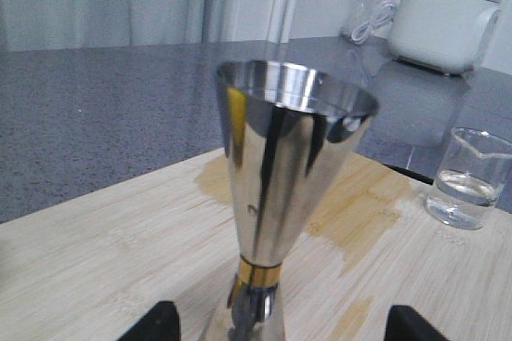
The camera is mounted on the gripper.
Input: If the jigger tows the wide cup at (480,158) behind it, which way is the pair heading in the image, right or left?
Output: Left
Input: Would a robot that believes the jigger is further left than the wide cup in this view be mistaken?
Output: No
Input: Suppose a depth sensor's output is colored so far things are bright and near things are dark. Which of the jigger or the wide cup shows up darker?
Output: The jigger
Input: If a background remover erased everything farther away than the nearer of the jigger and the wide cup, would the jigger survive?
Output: Yes
